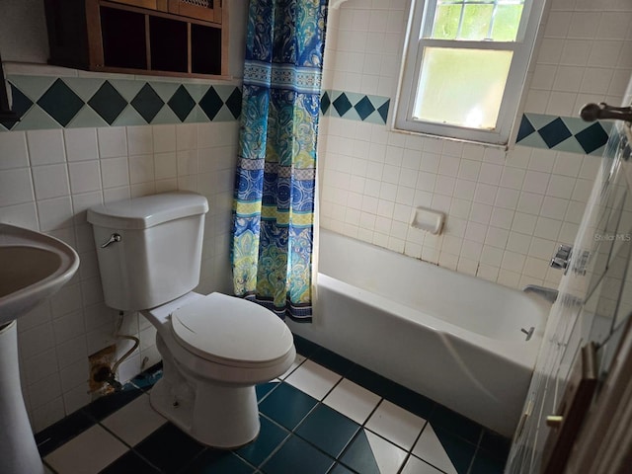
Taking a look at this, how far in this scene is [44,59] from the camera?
1.18 metres

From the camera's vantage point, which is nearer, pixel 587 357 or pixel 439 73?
pixel 587 357

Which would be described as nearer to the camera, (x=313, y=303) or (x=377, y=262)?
(x=313, y=303)

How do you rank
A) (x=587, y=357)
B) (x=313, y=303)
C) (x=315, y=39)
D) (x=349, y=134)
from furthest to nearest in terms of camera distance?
(x=349, y=134) → (x=313, y=303) → (x=315, y=39) → (x=587, y=357)

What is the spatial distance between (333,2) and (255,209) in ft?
3.93

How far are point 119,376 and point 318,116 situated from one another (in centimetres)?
142

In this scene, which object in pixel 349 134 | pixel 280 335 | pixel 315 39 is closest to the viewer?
pixel 280 335

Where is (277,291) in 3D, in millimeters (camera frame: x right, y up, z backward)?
(-188, -270, -2029)

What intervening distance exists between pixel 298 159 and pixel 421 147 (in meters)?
0.76

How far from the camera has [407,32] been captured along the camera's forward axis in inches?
84.5

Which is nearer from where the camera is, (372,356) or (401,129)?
(372,356)

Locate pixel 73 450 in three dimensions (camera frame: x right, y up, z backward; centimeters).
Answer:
(-86, -76, -146)

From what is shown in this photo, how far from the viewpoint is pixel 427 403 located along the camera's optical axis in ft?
6.04

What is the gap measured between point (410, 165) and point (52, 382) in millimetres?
1913

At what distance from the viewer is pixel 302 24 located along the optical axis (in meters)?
1.68

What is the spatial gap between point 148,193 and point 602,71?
1.91 metres

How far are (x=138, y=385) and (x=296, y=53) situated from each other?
5.14 ft

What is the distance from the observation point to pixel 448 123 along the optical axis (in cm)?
218

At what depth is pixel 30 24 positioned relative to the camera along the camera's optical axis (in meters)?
1.13

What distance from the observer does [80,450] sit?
146 centimetres

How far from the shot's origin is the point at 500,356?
159cm

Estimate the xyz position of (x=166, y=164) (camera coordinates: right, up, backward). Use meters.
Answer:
(-0.59, 0.29, -1.62)

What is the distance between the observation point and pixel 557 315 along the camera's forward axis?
129cm
